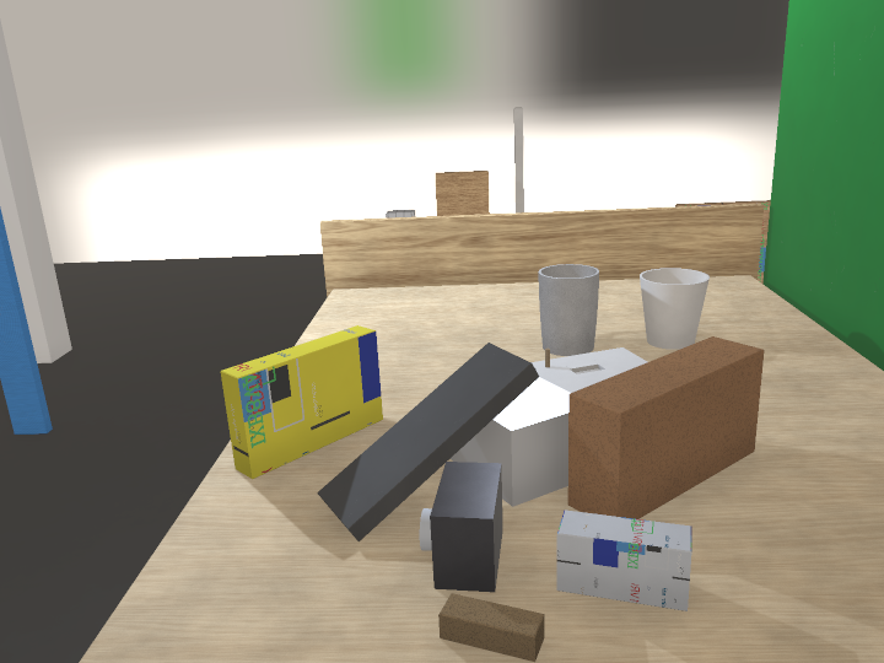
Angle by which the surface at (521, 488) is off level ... 90 degrees
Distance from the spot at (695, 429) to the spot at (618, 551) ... 16.6 cm
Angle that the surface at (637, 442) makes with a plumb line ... 0 degrees
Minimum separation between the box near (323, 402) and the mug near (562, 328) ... 26.0 cm
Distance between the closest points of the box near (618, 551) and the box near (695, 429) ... 4.9 cm
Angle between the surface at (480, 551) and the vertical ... 0 degrees
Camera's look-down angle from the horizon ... 19 degrees
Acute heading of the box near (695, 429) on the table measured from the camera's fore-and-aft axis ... 53 degrees
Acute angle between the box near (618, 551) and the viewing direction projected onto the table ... 71 degrees
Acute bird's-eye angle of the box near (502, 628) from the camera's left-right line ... 22 degrees
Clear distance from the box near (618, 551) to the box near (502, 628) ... 4.7 cm
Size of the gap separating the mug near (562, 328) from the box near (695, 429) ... 23.6 cm
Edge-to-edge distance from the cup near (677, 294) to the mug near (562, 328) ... 5.4 cm
